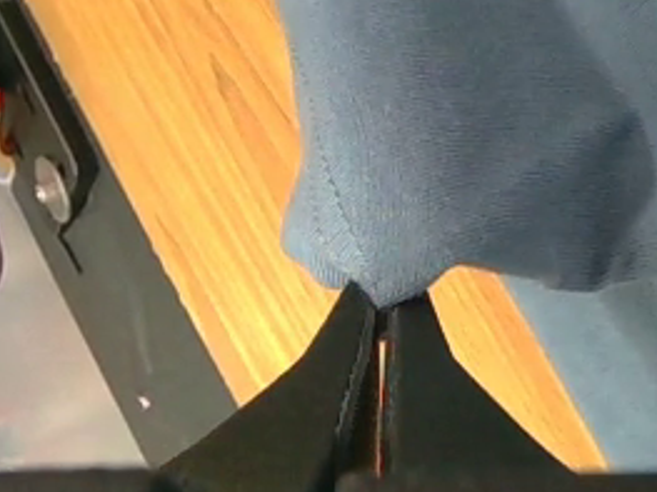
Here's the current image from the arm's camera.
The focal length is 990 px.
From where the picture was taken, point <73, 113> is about 41.2 cm away.
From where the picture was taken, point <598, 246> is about 15.5 cm away.
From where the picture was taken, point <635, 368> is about 19.5 cm away.
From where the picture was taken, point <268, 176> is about 29.4 cm away.
